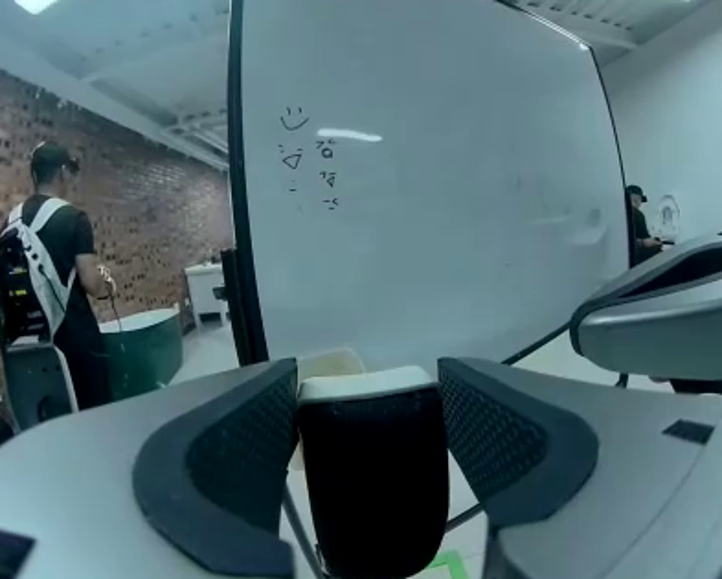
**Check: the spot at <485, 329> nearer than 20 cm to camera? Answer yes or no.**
No.

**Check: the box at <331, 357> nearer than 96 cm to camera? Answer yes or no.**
Yes.

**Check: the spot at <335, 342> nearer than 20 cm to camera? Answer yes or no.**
No.

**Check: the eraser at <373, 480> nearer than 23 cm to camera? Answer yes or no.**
Yes.

